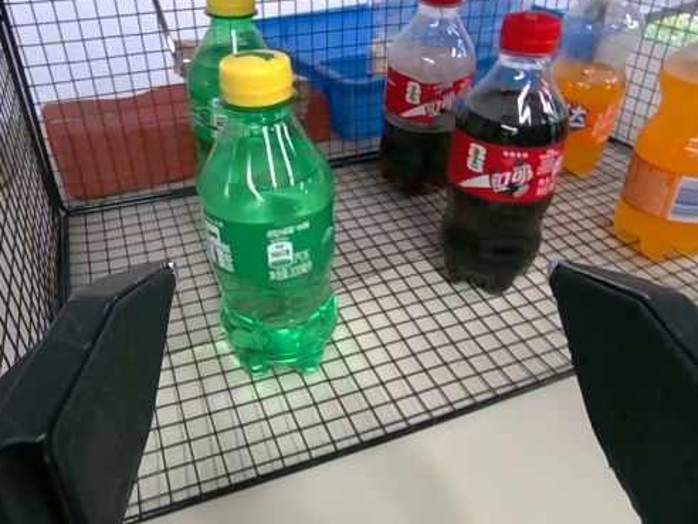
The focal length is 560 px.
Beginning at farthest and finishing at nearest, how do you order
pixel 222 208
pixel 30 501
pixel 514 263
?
pixel 514 263
pixel 222 208
pixel 30 501

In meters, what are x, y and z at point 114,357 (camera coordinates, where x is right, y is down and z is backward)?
(-0.031, 0.012, -0.072)

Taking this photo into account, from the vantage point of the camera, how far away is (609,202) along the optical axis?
0.436m

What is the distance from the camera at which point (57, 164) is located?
0.409 m

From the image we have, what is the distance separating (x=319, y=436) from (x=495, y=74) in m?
0.204

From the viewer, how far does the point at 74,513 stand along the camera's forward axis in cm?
6.2

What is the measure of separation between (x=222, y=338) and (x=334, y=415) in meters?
0.082

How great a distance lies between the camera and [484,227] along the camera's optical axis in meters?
0.318

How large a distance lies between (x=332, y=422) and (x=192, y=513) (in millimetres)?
75

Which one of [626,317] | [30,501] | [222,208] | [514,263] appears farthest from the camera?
[514,263]

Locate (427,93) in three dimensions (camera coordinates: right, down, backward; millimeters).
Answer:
(53, -115, -382)

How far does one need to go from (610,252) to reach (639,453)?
13.14 inches

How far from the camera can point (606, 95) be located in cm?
42.8

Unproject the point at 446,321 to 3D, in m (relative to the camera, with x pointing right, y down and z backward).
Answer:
(0.056, 0.034, -0.328)

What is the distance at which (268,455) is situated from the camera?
0.837 feet

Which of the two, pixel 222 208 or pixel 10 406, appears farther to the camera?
pixel 222 208

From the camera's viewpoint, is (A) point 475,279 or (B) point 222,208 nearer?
(B) point 222,208

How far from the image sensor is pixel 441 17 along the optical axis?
1.207ft

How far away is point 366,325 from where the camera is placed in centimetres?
32.4

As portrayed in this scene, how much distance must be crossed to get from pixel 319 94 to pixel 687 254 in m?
0.303

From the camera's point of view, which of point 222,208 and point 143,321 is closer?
point 143,321

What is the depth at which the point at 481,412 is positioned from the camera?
27.7 centimetres

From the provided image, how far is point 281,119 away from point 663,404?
18.3 centimetres
